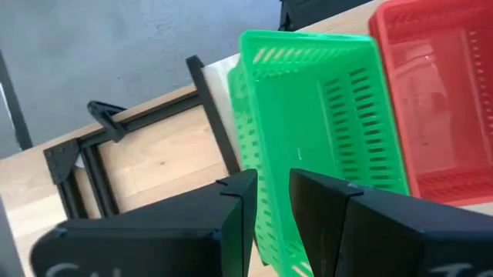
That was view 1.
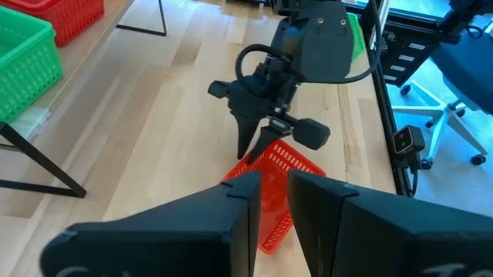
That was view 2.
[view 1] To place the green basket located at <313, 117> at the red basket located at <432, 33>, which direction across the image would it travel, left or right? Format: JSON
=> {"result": "right"}
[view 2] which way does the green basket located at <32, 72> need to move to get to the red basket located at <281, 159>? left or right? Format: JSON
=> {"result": "right"}
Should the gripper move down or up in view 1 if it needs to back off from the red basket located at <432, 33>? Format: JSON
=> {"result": "down"}
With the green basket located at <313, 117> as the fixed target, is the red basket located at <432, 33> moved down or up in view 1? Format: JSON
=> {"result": "down"}
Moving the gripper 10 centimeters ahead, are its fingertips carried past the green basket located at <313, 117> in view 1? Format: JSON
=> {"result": false}
